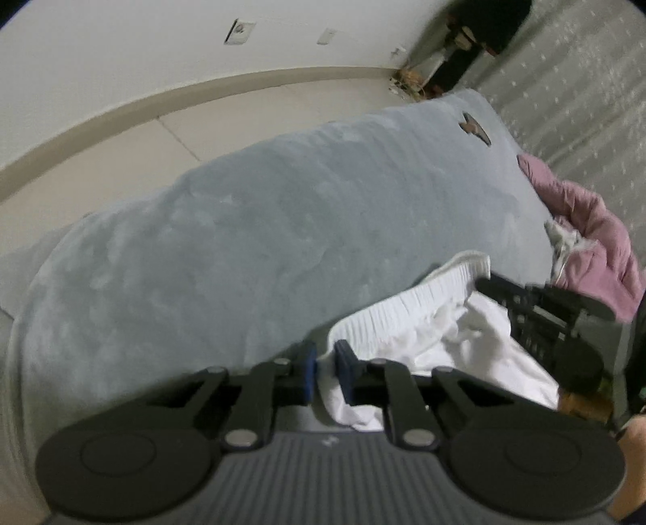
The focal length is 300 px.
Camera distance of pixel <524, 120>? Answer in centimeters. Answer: 178.4 cm.
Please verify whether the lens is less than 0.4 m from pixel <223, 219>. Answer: Yes.
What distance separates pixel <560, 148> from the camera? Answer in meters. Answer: 1.732 m.
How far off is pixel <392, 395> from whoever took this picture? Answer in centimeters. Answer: 7.6 cm.
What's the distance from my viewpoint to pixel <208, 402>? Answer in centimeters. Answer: 7.0 cm.
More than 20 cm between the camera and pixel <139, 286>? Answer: No.
